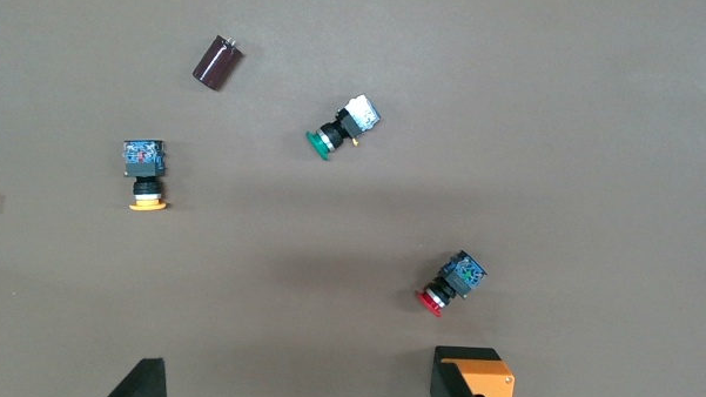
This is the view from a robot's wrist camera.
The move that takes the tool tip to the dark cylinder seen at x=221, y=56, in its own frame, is 10.4 centimeters left, 17.9 centimeters up and 33.9 centimeters forward.
